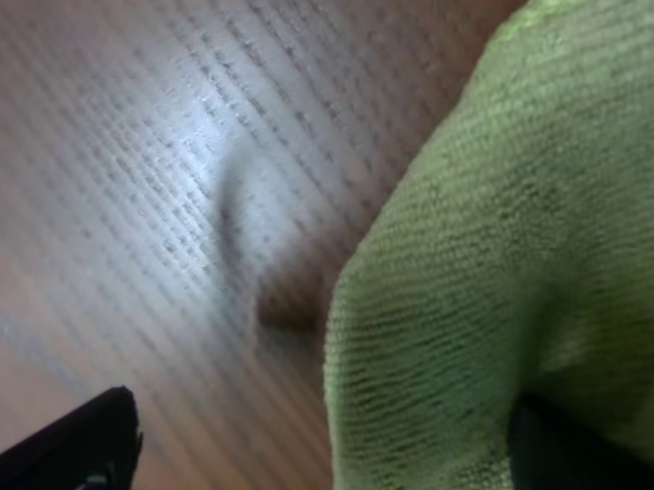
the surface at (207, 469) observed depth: 14.0 centimeters
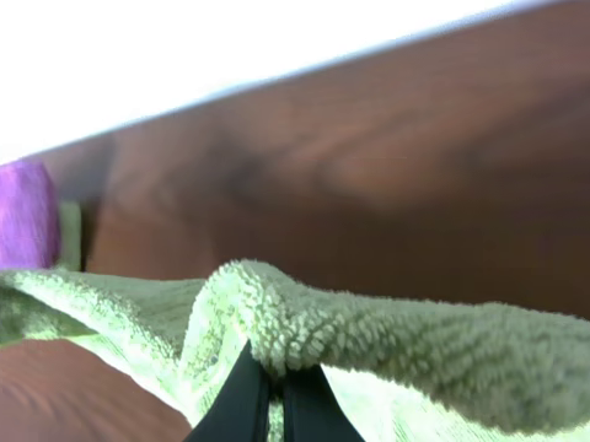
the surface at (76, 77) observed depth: 44.5 centimeters
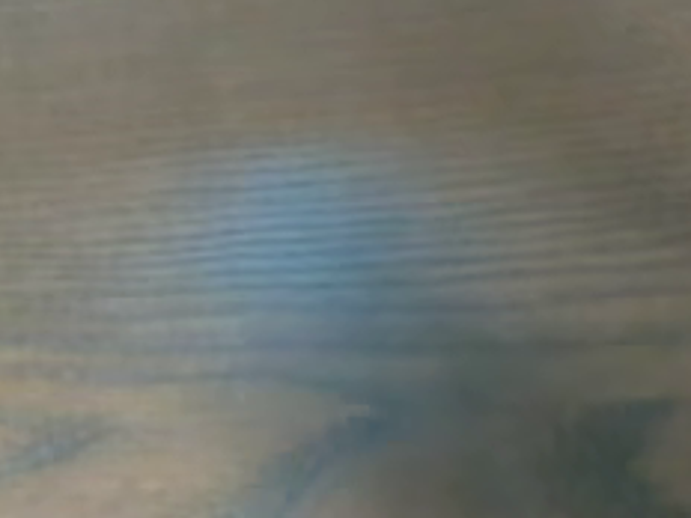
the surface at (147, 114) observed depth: 32.6 centimeters
